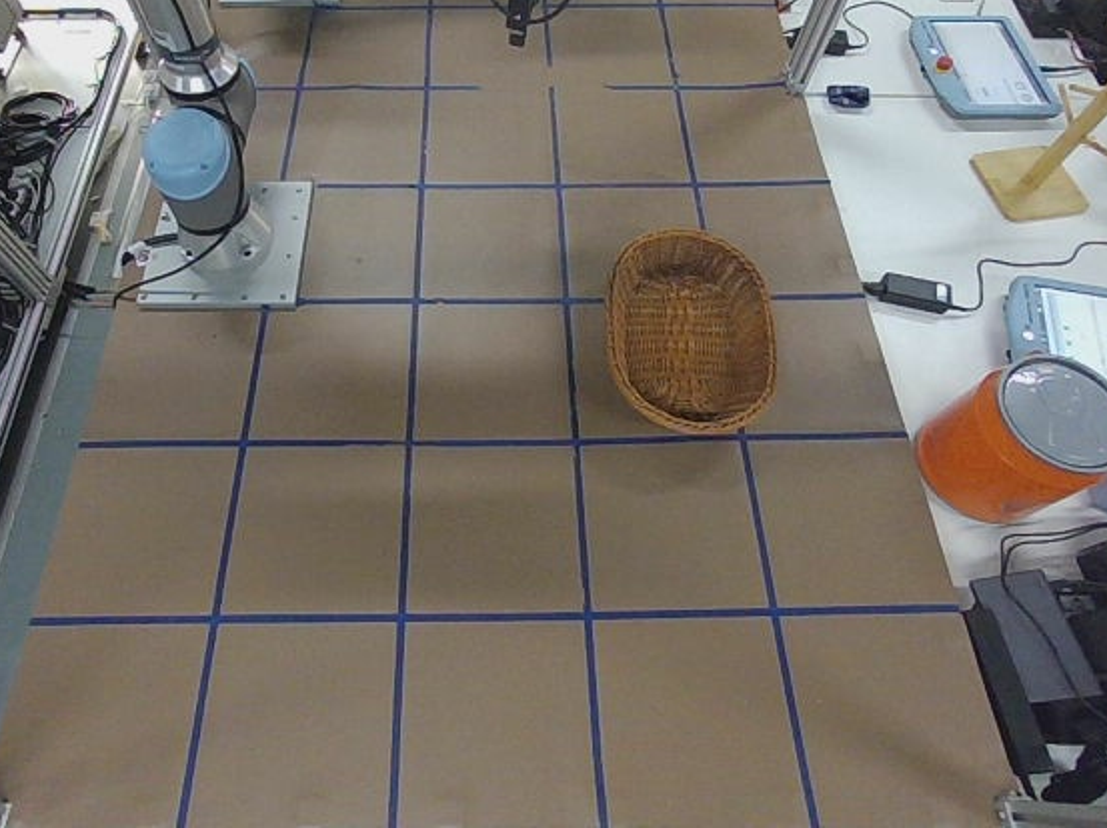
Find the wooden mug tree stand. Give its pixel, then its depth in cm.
(1029, 185), 136.7 cm
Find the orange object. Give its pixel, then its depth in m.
(1027, 437), 0.920 m
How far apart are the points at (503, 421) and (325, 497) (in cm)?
27.4
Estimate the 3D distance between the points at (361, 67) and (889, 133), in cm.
105.2
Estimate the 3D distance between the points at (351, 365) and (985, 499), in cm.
91.8
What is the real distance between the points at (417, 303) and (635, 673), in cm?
61.7
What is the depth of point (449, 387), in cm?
111.0
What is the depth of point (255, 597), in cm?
96.2
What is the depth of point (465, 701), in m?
0.901
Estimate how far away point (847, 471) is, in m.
1.034
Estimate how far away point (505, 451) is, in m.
1.056
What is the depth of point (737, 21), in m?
1.514
